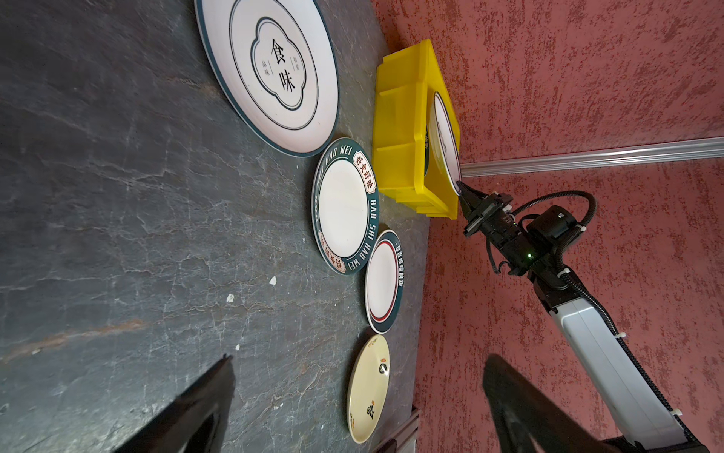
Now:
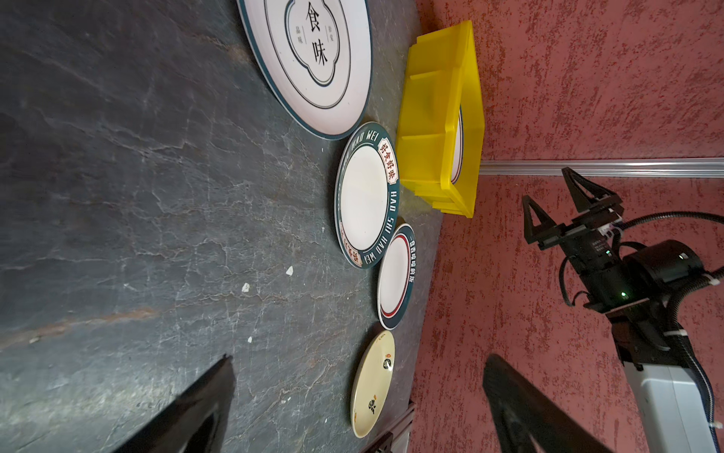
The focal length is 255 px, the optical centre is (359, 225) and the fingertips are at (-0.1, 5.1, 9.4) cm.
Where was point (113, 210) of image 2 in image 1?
[102, 233]
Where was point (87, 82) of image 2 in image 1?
[76, 127]
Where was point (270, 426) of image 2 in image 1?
[264, 432]
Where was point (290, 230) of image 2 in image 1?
[270, 243]
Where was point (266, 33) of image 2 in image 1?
[233, 70]
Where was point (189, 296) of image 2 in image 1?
[176, 308]
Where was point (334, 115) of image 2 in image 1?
[305, 134]
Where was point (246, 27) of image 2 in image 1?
[213, 67]
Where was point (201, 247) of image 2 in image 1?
[185, 263]
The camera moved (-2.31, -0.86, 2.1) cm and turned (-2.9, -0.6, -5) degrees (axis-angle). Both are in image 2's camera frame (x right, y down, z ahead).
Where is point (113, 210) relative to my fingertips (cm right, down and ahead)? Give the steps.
Match in image 1: (102, 233)
Lens distortion: small
With the camera's turn undone = (102, 233) rotated by (2.9, 0.6, 5) degrees = (108, 198)
Disparity in y = 198 - 210 = -12 px
Pixels from centre = 198 - 225 = -27 px
Depth = (focal length * move down - pixels from centre * move ahead) / disparity = (255 * (-0.86) - (-27) * 2.1) / (-12) = (-219.3 - (-56.7)) / (-12) = -162.6 / (-12) = 13.5 cm
Right of the camera = (x - centre x) * depth / focal length = (113 - 359) * 13.5 / 255 = -13.0 cm
Down from the camera = (y - centre y) * depth / focal length = (210 - 225) * 13.5 / 255 = -0.8 cm
Offset = (right, down, depth) - fingertips = (-13.0, -0.8, 13.5) - (-0.1, 5.1, 9.4) = (-12.9, -5.9, 4.1) cm
Between the fingers? no
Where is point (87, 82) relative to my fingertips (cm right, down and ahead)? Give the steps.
Match in image 1: (76, 127)
Lens distortion: small
With the camera's turn undone = (76, 127) rotated by (2.9, 0.6, 5) degrees = (86, 88)
Disparity in y = 88 - 82 = 6 px, too small to triangulate
Depth: about 11.9 cm
Right of the camera: about -12.7 cm
Down from the camera: about -6.2 cm
Offset = (right, down, depth) - fingertips = (-12.7, -6.2, 11.9) - (-0.1, 5.1, 9.4) = (-12.6, -11.3, 2.5) cm
Between the fingers? no
